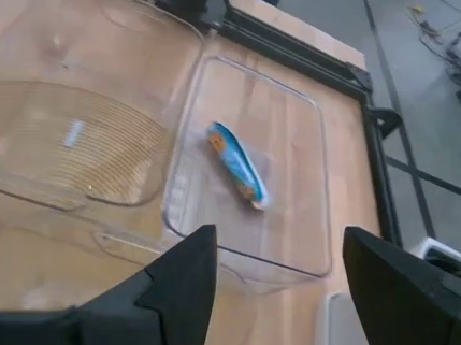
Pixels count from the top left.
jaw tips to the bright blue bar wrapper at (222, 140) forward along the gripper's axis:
33 centimeters
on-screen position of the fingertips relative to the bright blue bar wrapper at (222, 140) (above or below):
below
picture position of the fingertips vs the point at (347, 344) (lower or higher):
higher
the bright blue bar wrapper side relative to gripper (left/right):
left
